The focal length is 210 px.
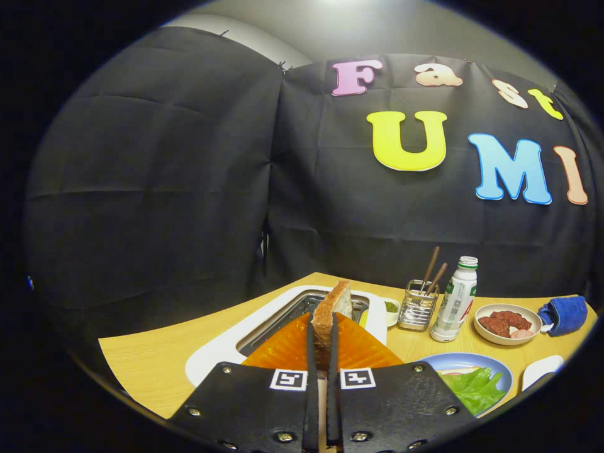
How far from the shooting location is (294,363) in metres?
0.07

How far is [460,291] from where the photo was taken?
0.26 metres

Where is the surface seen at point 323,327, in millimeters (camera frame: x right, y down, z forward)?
(12, 72, 113)

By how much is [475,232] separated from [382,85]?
0.79 meters

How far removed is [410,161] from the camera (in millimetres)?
618

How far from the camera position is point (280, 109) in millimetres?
893

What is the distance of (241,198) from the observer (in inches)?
31.98

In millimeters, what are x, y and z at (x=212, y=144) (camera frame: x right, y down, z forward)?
(-345, -355, 669)

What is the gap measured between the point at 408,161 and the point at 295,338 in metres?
0.73

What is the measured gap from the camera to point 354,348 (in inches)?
3.39

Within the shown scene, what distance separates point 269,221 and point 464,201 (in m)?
0.80

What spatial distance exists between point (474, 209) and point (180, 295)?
1088 mm

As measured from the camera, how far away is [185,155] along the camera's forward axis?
0.60 meters

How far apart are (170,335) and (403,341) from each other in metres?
0.50

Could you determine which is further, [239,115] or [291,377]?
[239,115]

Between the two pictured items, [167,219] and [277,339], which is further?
[167,219]

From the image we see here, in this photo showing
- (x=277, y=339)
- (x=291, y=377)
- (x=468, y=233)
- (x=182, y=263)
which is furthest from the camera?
(x=182, y=263)

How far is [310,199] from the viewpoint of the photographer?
81.8 centimetres

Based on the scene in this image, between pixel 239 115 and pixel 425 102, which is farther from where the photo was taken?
pixel 239 115

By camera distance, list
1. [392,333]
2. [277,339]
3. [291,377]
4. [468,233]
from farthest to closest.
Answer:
[468,233] > [392,333] > [277,339] > [291,377]

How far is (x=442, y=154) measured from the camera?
1.815ft

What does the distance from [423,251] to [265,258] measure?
682mm

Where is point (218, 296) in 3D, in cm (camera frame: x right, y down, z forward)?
(-35.1, 32.2, 75.7)
